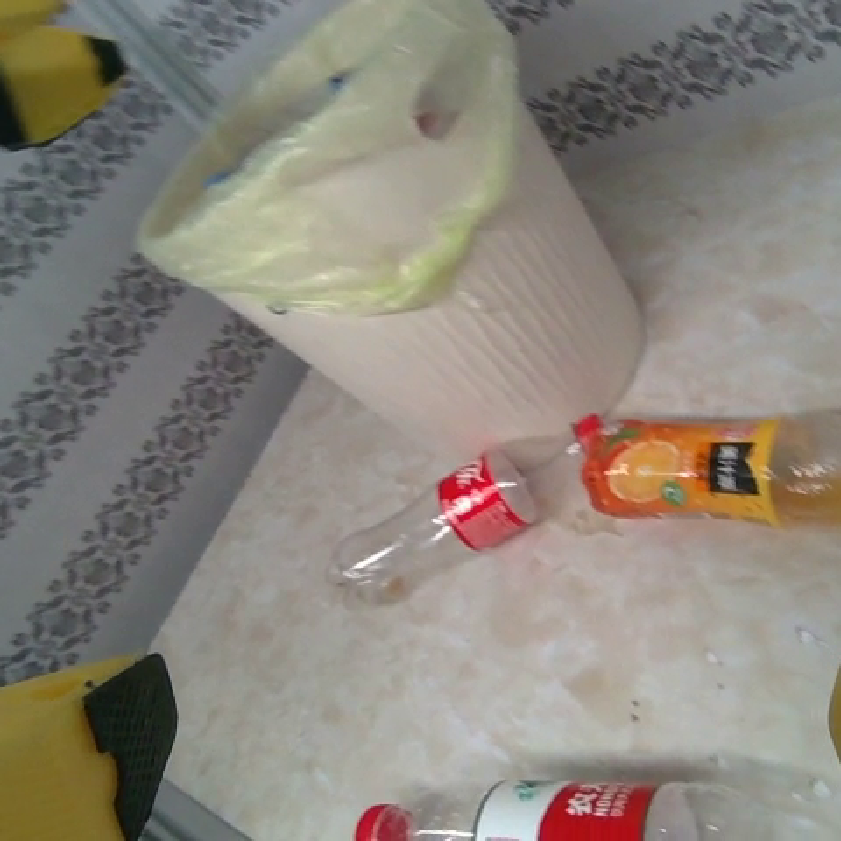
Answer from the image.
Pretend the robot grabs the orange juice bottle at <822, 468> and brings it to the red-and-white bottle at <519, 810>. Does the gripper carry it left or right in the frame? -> left
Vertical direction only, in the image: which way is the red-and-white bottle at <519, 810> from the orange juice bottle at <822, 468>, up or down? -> down
